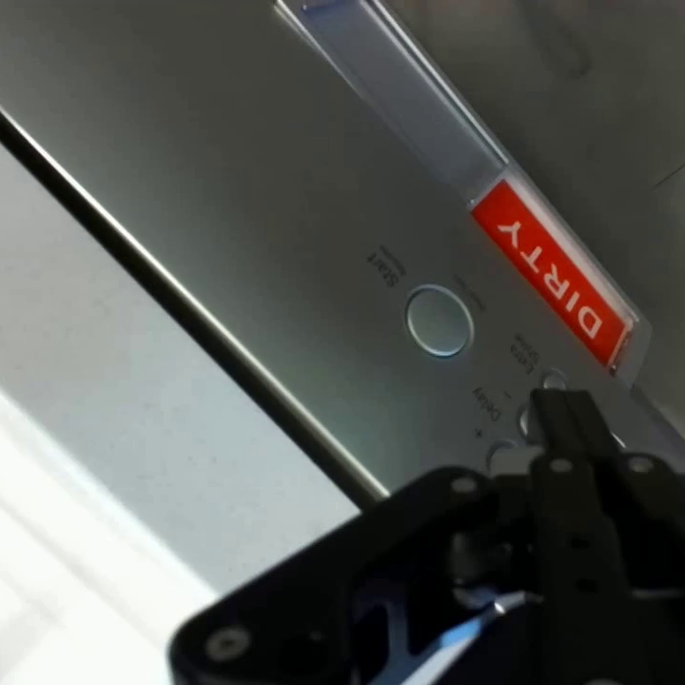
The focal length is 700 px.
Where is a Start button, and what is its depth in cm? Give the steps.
Pixel: (440, 321)
Edges: (410, 293), (465, 347)
Apparent size = √((465 − 410)² + (347 − 293)²) = 77 px
Real size ≈ 2.2 cm
Depth = focal length × real size ÷ apparent size = 700 × 2.2 ÷ 77 = 20.0 cm
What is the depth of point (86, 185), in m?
0.161
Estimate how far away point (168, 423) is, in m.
0.150
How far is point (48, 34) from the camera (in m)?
0.169
